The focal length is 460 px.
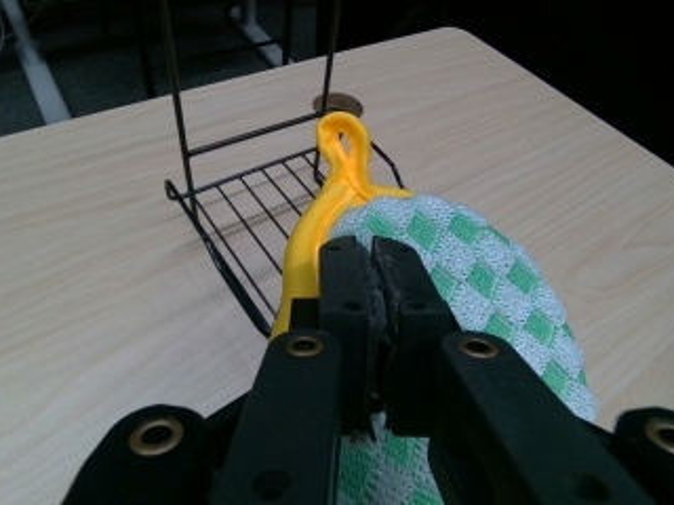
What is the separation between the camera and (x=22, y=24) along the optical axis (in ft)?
4.670

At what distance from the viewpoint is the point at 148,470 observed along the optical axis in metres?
0.053

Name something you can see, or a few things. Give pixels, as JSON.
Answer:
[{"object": "yellow loop handle", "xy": [342, 144]}]

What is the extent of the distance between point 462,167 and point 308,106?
0.155 meters

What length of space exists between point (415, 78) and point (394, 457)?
0.463 meters

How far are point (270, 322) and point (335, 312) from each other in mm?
218

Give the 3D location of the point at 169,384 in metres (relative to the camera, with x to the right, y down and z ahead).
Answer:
(-0.095, 0.075, 0.257)

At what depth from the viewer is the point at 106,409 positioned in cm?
24.4

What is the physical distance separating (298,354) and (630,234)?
402 millimetres

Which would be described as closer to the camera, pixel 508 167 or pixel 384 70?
pixel 508 167

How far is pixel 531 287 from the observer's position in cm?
13.9

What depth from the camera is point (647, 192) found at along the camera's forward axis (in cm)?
42.2

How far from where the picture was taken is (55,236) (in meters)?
0.308

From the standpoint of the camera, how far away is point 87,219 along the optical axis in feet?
1.049

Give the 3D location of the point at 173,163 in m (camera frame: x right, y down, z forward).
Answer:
(-0.132, -0.072, 0.366)

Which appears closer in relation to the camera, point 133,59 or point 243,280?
point 243,280

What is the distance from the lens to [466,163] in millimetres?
413

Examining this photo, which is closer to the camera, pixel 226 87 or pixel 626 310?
pixel 626 310
